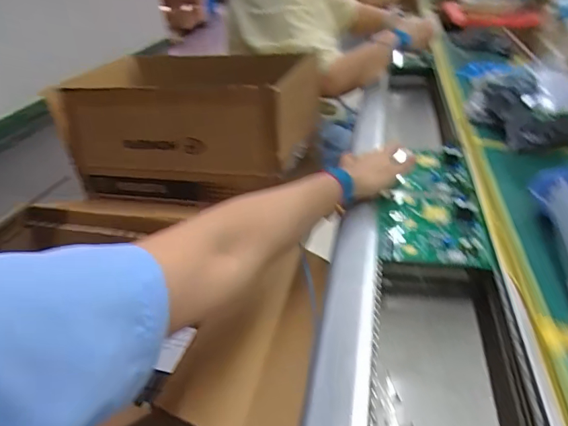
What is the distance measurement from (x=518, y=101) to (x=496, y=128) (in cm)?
8.0

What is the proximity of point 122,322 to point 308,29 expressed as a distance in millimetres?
855

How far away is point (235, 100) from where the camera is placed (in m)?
0.645

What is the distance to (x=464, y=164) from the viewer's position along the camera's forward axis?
2.088 feet

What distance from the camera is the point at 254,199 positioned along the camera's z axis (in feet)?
1.358

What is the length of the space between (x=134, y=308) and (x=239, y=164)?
0.470m

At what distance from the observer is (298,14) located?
0.996 m

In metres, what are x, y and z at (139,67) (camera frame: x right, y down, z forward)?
(-0.279, -0.281, 0.835)

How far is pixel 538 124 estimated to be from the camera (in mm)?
632

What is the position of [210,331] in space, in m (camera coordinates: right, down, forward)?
(-0.076, 0.123, 0.450)

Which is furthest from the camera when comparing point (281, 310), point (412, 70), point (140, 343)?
point (412, 70)

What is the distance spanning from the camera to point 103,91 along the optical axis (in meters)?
0.727

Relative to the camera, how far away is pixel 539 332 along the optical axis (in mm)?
349

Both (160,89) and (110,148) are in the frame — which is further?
(110,148)

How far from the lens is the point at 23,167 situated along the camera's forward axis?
2.666 feet

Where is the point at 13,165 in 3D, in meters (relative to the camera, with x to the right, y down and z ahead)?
(-0.505, -0.089, 0.815)

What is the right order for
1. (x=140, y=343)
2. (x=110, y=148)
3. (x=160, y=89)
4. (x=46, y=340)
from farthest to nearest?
(x=110, y=148), (x=160, y=89), (x=140, y=343), (x=46, y=340)

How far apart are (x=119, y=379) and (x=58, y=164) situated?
665mm

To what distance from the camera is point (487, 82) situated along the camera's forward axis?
71.7 cm

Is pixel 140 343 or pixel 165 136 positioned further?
pixel 165 136

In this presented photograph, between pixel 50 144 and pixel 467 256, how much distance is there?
0.716 meters

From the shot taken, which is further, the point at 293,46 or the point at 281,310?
the point at 293,46

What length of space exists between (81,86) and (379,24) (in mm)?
872
